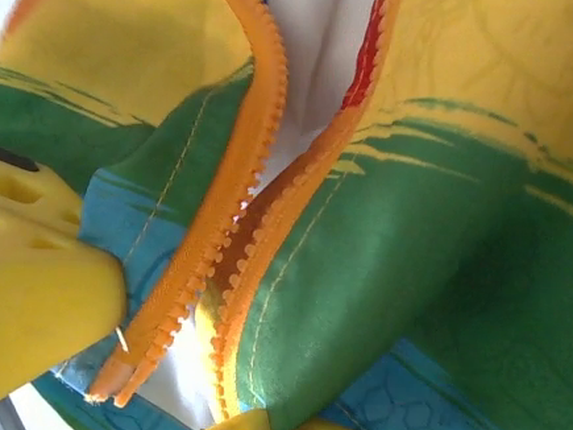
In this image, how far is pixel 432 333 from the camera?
105 millimetres

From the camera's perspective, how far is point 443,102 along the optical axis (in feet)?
0.279

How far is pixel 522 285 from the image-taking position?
100 mm

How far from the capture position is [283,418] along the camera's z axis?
83 millimetres

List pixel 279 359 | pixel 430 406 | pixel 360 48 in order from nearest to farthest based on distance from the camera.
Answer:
pixel 279 359 < pixel 430 406 < pixel 360 48

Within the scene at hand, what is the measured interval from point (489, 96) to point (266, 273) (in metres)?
0.046

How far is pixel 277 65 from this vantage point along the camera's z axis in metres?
0.133

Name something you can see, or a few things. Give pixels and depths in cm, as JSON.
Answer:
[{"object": "orange zipper", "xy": [261, 65], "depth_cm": 13.2}]

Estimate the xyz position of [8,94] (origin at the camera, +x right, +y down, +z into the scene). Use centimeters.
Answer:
(-10.7, -4.6, 19.6)

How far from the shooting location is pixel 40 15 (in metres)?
0.196

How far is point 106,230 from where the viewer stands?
0.332 ft

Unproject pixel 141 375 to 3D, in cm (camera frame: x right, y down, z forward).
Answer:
(-3.0, 3.3, 10.6)

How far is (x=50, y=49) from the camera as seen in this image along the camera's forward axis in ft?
0.633

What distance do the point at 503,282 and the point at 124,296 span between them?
7.5 cm

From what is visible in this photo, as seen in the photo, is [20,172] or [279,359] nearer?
[279,359]

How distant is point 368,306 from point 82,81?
6.01 inches

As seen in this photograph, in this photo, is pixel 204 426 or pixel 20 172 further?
pixel 204 426
